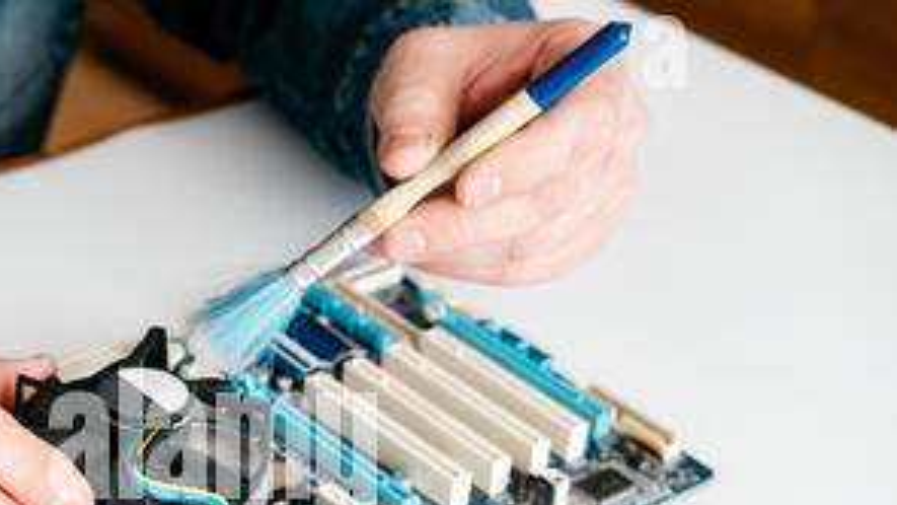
Q: How wide is the brush handle at 497,129, for grasping purposes? I need it in cm.
A: 1.1
Q: Which is larger when measured along its greatest length, the paintbrush at 287,287 or the blue plastic connector at 521,363?
A: paintbrush
Q: In the real world, how long is the brush handle at 497,129? I need it in cm.
A: 12.5
